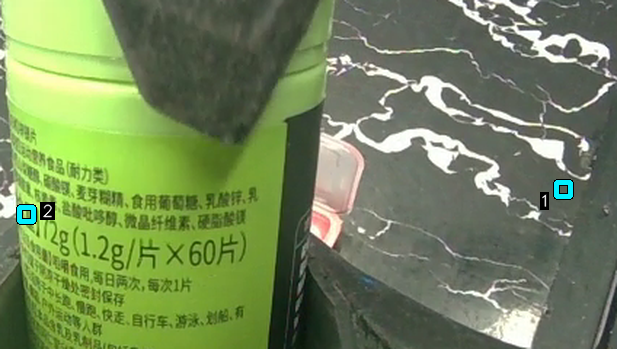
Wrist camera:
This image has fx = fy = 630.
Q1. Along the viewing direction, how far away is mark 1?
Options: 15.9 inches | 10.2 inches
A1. 15.9 inches

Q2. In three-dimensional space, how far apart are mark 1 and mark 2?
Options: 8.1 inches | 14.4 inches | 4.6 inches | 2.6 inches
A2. 14.4 inches

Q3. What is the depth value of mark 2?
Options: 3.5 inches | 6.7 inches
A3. 3.5 inches

